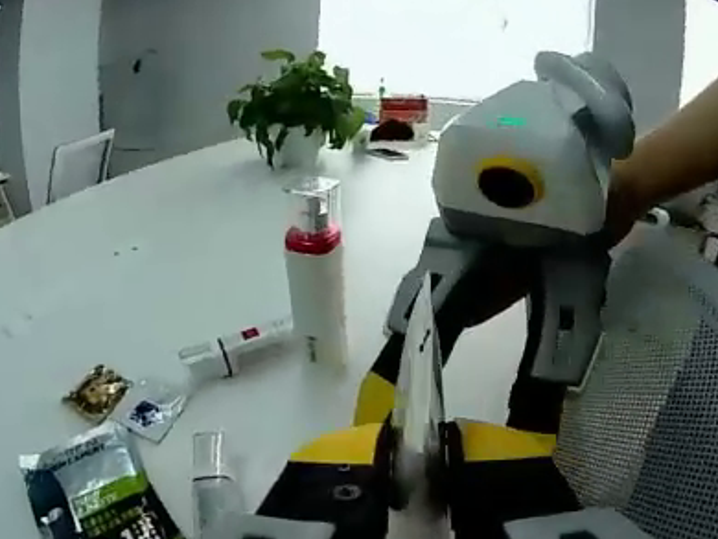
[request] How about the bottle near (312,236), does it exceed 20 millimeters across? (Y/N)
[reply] Y
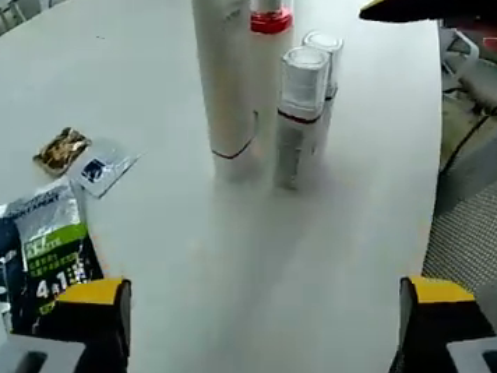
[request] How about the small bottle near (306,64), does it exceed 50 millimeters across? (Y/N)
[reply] N
